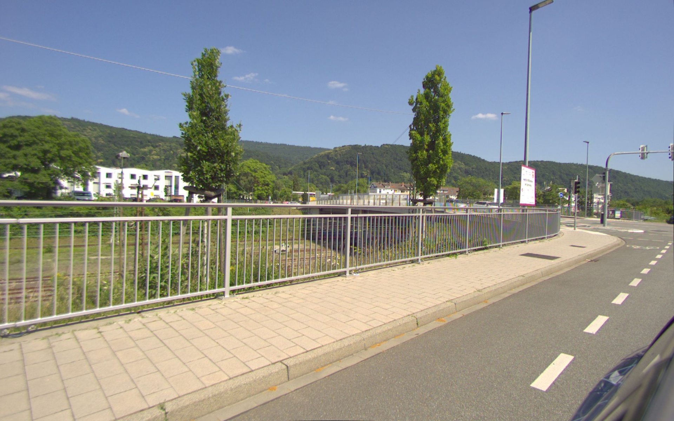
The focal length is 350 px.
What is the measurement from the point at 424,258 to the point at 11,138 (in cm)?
7705

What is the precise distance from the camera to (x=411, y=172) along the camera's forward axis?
10922 millimetres

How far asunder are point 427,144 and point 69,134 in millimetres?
76930

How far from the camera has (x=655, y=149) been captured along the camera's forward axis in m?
26.0

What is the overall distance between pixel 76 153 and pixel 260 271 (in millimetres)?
50325

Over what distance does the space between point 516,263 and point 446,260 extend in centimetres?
166

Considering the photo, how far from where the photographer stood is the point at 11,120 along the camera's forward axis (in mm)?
60559

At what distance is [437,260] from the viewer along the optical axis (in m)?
8.54

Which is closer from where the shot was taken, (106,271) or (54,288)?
(106,271)

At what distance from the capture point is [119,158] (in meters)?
20.2

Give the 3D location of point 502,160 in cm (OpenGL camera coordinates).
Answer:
(1510, 390, -3091)

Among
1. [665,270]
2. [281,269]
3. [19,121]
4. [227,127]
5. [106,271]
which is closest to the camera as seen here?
[106,271]

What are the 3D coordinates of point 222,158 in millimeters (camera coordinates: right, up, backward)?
(-1897, 792, -6013)

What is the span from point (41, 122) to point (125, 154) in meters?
62.6

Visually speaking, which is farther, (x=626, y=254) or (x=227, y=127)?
(x=626, y=254)

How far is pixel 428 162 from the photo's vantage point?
10.9 meters

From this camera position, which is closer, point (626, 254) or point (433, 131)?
point (433, 131)

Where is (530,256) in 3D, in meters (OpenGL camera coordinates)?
(5.53, -1.33, -9.72)

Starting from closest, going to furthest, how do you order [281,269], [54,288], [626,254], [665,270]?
[665,270] → [626,254] → [54,288] → [281,269]

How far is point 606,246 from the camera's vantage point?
12.7m

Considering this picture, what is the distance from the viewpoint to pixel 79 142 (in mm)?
66081

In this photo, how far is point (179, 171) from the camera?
233 inches

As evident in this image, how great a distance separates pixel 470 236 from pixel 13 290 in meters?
38.1
